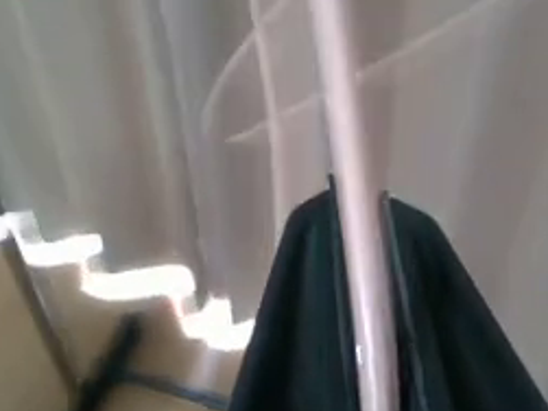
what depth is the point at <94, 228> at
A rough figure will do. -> Approximately 1.3 m.
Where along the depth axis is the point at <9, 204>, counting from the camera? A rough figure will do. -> Somewhere near 1.3 m.
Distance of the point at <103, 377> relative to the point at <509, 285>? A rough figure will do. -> Around 0.7 m.
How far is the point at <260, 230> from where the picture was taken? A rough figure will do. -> It's 1.1 m away.
